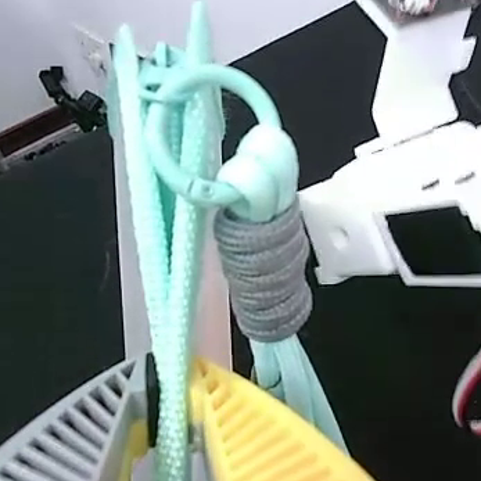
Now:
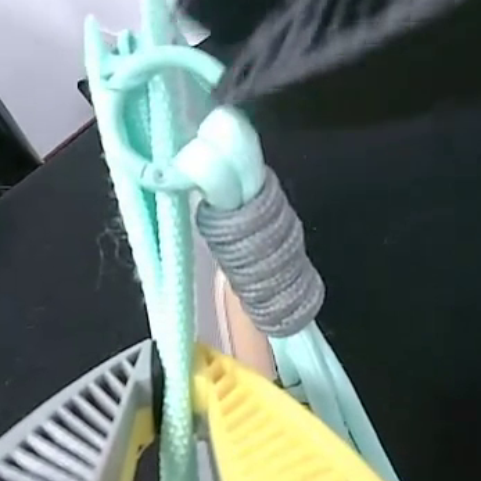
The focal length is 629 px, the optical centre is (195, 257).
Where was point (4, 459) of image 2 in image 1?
on the gripper
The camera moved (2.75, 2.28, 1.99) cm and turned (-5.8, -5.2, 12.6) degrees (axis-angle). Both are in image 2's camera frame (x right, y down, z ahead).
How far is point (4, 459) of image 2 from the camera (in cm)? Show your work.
In image 1: it moves with the camera, so can't triangulate
Depth ~ 9.2 cm
